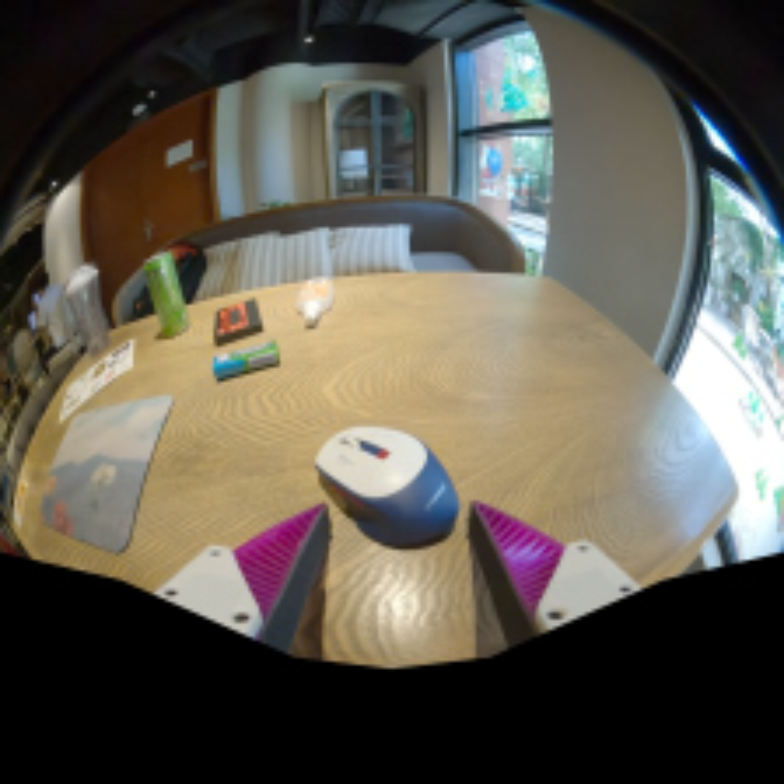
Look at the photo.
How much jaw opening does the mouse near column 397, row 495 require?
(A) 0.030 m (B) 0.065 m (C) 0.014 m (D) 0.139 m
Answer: (B)
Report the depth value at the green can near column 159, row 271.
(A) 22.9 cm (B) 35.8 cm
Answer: (B)
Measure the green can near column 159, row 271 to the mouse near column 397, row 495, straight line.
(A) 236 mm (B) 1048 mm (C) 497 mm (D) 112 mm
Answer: (C)
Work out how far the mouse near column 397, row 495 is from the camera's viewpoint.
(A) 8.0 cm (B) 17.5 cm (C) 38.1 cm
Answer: (B)
